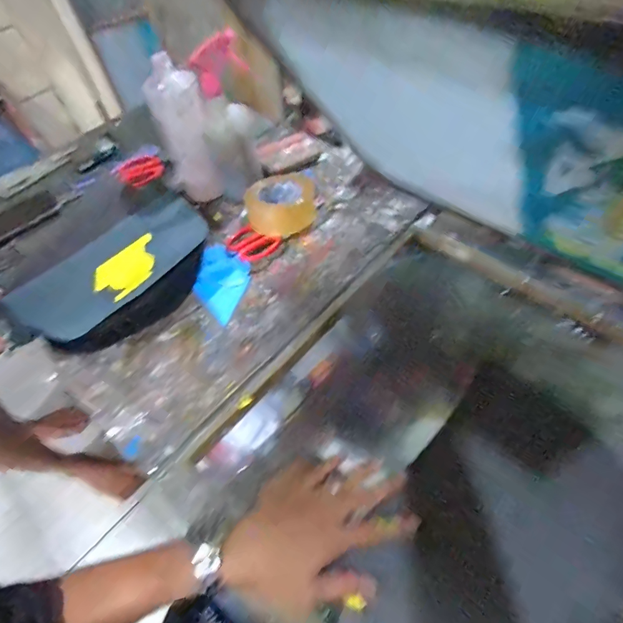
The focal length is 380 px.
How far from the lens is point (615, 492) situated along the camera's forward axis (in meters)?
0.399

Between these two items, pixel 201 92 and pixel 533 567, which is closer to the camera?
pixel 533 567

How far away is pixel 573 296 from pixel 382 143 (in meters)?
0.367

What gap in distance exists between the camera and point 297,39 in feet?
1.505

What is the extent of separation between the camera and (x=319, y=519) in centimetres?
37.3

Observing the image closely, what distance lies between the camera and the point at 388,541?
373 millimetres

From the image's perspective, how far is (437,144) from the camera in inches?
23.59

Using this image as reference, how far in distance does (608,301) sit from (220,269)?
574 mm

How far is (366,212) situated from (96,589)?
61.5 centimetres

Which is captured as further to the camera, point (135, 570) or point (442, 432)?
point (442, 432)

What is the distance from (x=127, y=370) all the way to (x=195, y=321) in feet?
0.372

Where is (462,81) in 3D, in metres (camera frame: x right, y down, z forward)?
(0.217, -0.329, 0.540)

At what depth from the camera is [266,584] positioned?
34.1cm

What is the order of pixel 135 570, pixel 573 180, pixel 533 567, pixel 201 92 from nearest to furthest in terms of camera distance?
pixel 573 180 < pixel 135 570 < pixel 533 567 < pixel 201 92

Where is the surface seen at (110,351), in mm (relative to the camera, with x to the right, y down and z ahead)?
(-291, 58, 546)

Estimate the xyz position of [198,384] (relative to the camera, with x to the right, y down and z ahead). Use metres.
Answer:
(-0.152, 0.098, 0.507)

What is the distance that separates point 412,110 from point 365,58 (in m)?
0.106

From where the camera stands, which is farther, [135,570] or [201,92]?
[201,92]

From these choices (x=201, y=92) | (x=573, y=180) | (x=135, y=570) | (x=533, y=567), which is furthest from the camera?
(x=201, y=92)

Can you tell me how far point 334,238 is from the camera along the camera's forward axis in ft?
2.103

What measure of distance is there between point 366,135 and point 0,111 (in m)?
1.733

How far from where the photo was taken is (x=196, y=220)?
2.031 ft

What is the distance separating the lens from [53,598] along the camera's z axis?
0.312m
